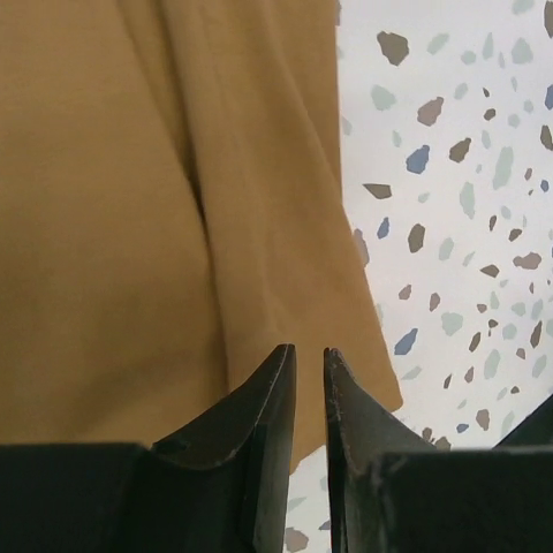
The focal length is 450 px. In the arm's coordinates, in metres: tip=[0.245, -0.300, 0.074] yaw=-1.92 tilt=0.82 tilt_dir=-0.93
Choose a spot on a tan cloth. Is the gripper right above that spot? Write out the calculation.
Tan cloth: pixel (116, 308)
Spot straight below the gripper: (260, 323)
Gap right in the picture: about -0.050 m
Gap up in the picture: about 0.009 m
Picture right, in the arm's axes = (cos(yaw), sin(yaw)) = (cos(-1.92), sin(-1.92)) = (-0.342, -0.940)
Picture up, in the arm's axes = (-sin(yaw), cos(yaw)) = (0.940, -0.342)
Move = gap right * picture right + gap up * picture up = -0.050 * (-0.342, -0.940) + 0.009 * (0.940, -0.342) = (0.026, 0.044) m
Goal = tip + move = (0.245, -0.300) + (0.026, 0.044) = (0.271, -0.256) m
Length of the move = sqrt(0.026^2 + 0.044^2) = 0.051 m
Lined up (within 0.02 m)? 0.051 >= 0.02, so no
